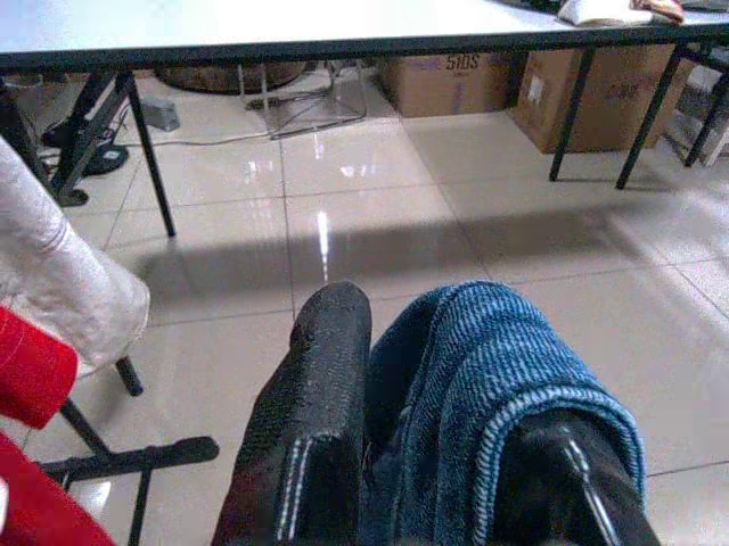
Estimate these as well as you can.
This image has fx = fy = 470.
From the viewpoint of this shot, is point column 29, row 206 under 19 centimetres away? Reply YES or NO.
NO
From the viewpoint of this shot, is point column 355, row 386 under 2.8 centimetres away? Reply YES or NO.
NO
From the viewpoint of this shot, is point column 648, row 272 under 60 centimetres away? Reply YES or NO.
NO
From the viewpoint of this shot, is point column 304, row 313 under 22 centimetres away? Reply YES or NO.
YES
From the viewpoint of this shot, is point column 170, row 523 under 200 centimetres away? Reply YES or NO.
YES
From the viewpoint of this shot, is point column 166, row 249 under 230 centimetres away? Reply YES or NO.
YES
